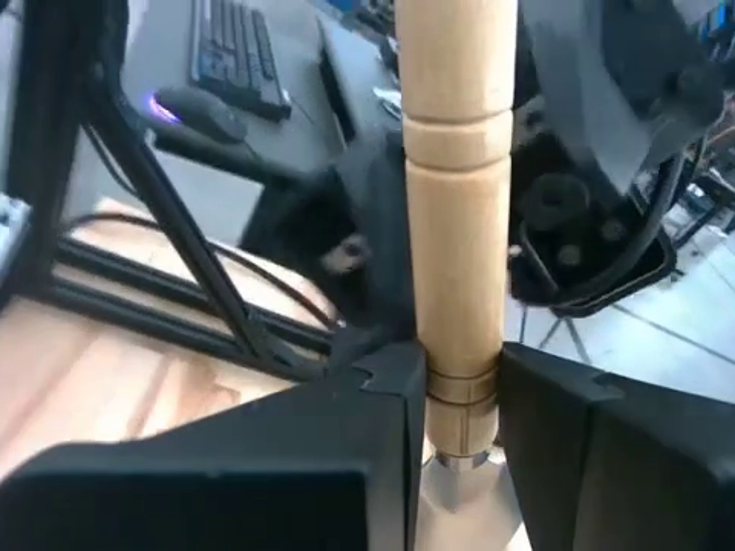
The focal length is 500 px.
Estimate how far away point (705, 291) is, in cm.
514.5
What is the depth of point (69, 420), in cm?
40.0
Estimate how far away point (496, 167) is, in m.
0.079
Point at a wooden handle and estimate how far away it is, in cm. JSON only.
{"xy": [455, 32], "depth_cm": 6.9}
